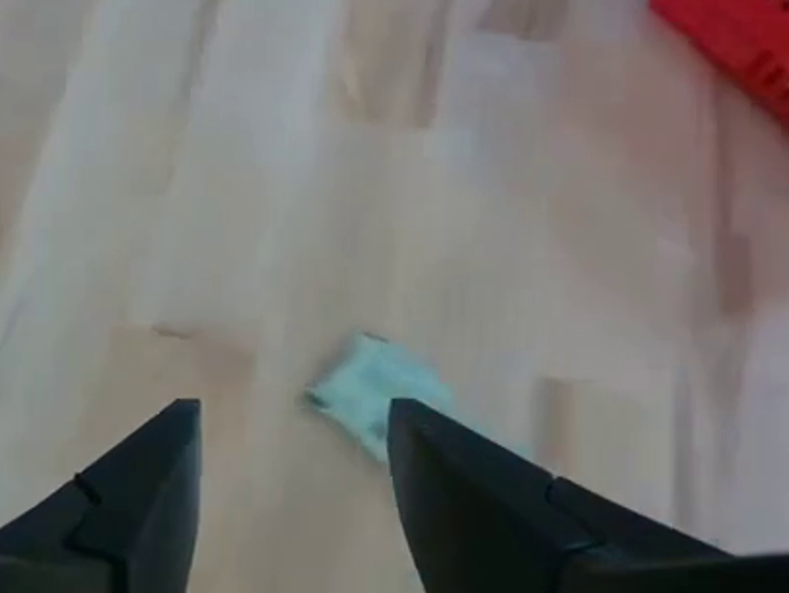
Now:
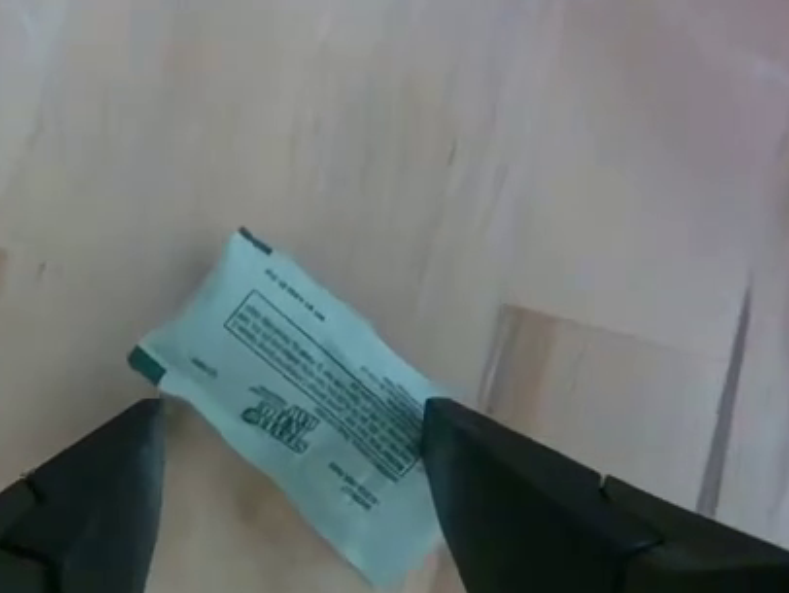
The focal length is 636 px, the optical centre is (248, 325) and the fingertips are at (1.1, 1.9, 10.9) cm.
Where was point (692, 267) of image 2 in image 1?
[650, 351]
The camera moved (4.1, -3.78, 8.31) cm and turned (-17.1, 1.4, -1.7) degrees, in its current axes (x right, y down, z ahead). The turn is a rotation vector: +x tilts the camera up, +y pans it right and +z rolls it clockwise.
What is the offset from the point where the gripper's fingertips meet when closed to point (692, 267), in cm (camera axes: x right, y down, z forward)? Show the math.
In image 1: (650, 351)
Lens distortion: small
With the camera's turn undone = (650, 351) rotated by (17.1, -1.4, 1.7) degrees = (642, 171)
Shift in y = 171 - 267 = -96 px
Pixels from centre = 171 - 325 = -154 px
Depth = (focal length * move down - pixels from centre * move ahead) / shift = (636 * (-3.78) - (-154) * 8.31) / (-96) = (-2404.08 - (-1279.74)) / (-96) = -1124.34 / (-96) = 11.7 cm
Right of the camera = (x - centre x) * depth / focal length = (692 - 248) * 11.7 / 636 = 8.2 cm
Down from the camera = (y - centre y) * depth / focal length = (267 - 325) * 11.7 / 636 = -1.1 cm
Offset = (right, down, depth) - fingertips = (8.2, -1.1, 11.7) - (1.1, 1.9, 10.9) = (7.1, -3.0, 0.8) cm
Would closing now pinch that exact spot? no
